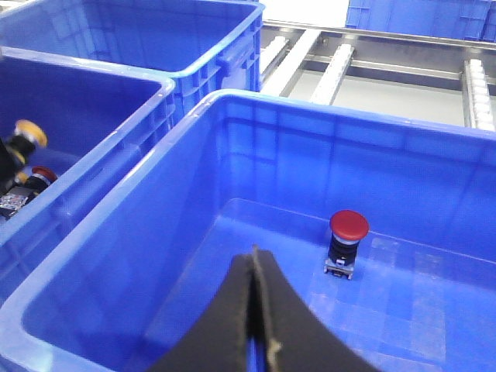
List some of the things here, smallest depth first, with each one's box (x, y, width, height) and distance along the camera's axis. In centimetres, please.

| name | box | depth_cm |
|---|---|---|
| blue plastic bin | [0, 91, 496, 281] | 46.9 |
| blue plastic bin | [0, 47, 174, 259] | 52.2 |
| blue plastic bin | [0, 0, 264, 122] | 72.1 |
| blue plastic bin | [346, 0, 145, 41] | 98.6 |

